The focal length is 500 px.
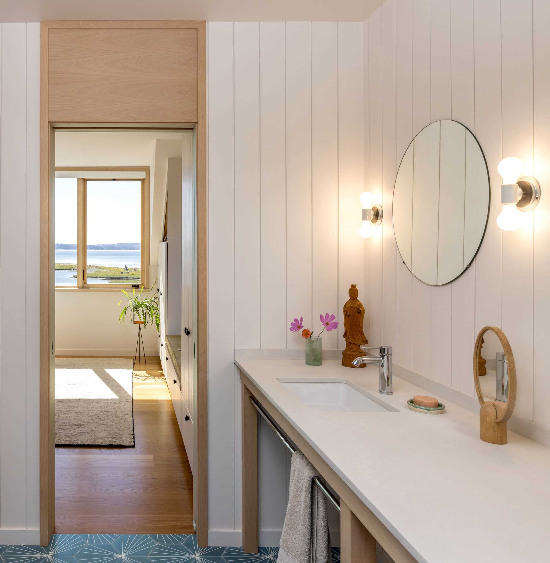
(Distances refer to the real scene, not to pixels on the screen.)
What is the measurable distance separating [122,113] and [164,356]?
3.42 meters

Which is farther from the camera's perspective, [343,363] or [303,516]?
[343,363]

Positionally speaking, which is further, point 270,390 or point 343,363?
point 343,363

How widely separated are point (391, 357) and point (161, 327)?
15.0 ft

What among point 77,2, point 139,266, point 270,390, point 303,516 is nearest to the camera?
point 303,516

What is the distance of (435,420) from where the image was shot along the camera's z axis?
4.70 ft

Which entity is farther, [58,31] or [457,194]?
[58,31]

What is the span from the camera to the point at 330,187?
7.93ft

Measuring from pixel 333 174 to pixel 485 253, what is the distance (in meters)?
1.09

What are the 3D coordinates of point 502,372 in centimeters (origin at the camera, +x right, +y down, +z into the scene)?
(58, 23, 128)

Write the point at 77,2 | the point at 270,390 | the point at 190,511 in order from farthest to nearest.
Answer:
the point at 190,511 → the point at 77,2 → the point at 270,390

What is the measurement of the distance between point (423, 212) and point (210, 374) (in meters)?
1.24

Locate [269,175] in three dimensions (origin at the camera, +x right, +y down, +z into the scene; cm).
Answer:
(-2, -51, 239)

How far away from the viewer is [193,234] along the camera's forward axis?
2.52 m

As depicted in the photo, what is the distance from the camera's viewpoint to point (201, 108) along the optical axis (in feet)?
7.70

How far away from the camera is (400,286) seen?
2.04m

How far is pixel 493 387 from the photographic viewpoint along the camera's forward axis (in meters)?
1.32

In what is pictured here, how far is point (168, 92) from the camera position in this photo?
7.72 ft

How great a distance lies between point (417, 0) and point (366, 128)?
1.99ft

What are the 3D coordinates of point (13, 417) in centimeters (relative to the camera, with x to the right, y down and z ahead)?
(-123, 64, 235)

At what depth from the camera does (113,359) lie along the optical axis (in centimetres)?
652

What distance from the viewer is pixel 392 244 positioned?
2129 millimetres

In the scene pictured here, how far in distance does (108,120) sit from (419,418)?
6.17ft
